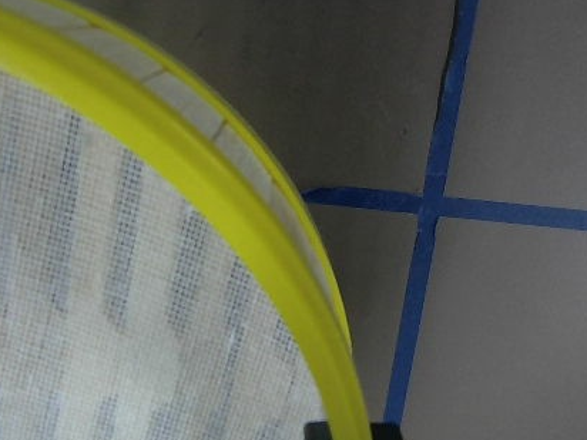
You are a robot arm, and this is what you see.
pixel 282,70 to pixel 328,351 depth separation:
6.7 inches
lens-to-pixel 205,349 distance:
6.4 inches
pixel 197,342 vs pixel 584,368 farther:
Pixel 584,368
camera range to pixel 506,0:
11.1 inches
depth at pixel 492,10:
11.2 inches
